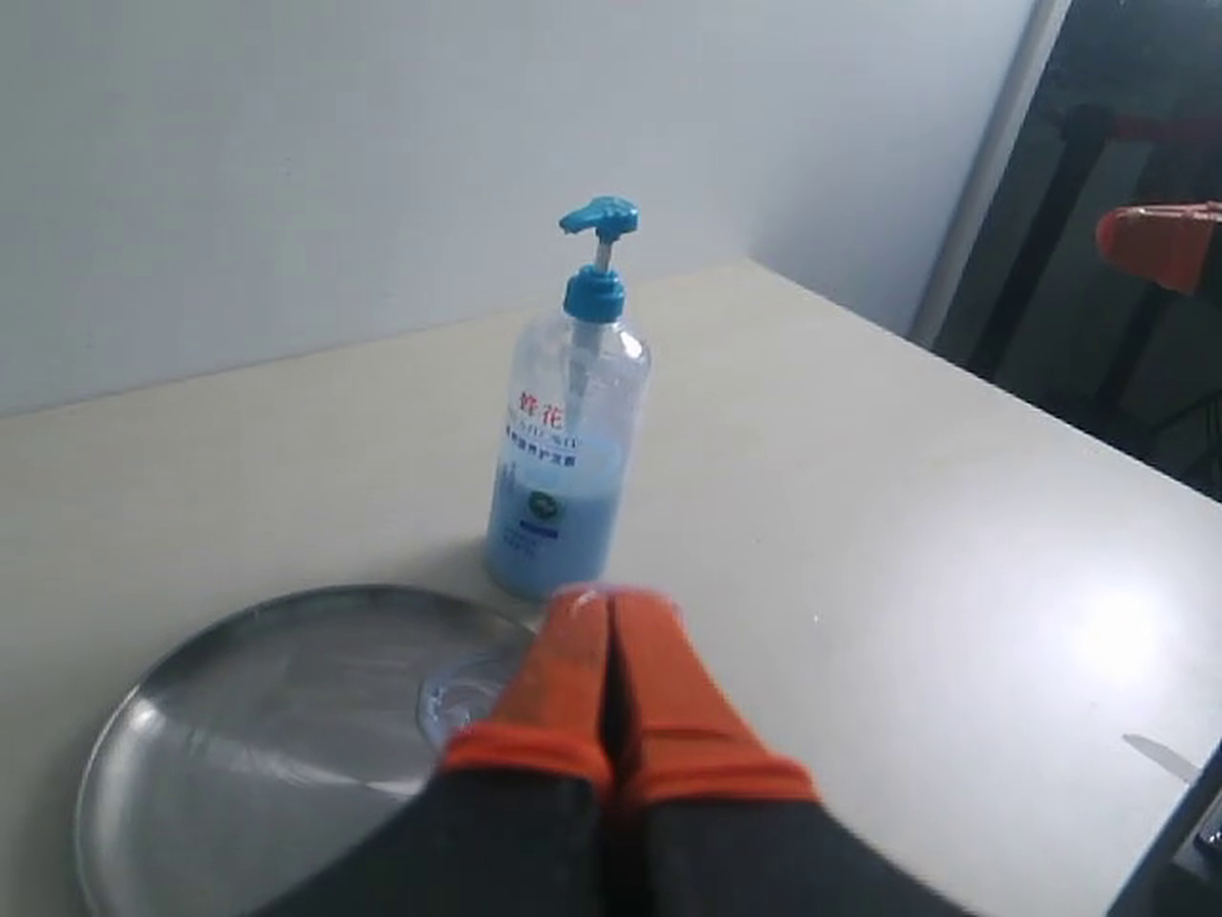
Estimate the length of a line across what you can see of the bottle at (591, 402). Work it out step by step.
Real span: about 7.6 cm
Opposite edges: (511, 384), (636, 412)
Apparent span = sqrt((636 - 511)^2 + (412 - 384)^2) = 128 px
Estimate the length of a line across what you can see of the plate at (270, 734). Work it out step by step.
Real span: about 23.6 cm
Opposite edges: (81, 885), (461, 600)
Apparent span = sqrt((461 - 81)^2 + (885 - 600)^2) = 475 px
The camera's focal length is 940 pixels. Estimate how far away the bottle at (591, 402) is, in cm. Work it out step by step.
Distance from the camera = focal length * real span / apparent span = 940 * 7.6 / 128 = 55.8 cm
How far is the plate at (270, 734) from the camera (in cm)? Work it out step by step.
Distance from the camera = focal length * real span / apparent span = 940 * 23.6 / 475 = 46.7 cm
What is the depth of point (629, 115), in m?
0.93
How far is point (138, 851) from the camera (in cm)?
42.8
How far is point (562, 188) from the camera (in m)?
0.92
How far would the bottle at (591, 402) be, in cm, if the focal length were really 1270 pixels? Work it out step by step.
Distance from the camera = focal length * real span / apparent span = 1270 * 7.6 / 128 = 75.4 cm
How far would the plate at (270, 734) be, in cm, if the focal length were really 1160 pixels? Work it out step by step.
Distance from the camera = focal length * real span / apparent span = 1160 * 23.6 / 475 = 57.6 cm
